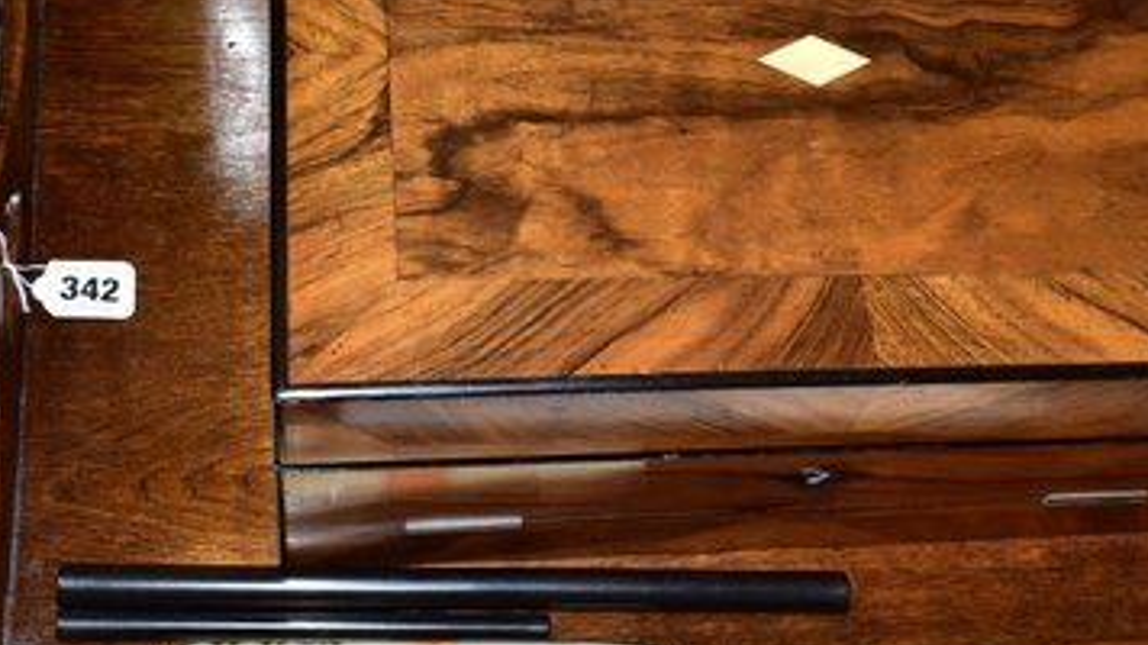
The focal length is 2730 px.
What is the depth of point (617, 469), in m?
0.992
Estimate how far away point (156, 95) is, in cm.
112.9
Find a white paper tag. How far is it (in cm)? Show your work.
Location: (88, 288)
Edges: (33, 285), (137, 291)
Span in the image = √((137 − 33)² + (291 − 285)²) = 104 px
Physical span ≈ 4.1 cm
Depth = focal length × physical span / span in the image = 2730 × 4.1 / 104 = 107.6 cm
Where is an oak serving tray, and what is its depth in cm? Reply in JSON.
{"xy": [204, 417], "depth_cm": 107.0}
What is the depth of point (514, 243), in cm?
95.4
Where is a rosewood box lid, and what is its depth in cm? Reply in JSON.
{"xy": [778, 127], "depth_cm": 98.7}
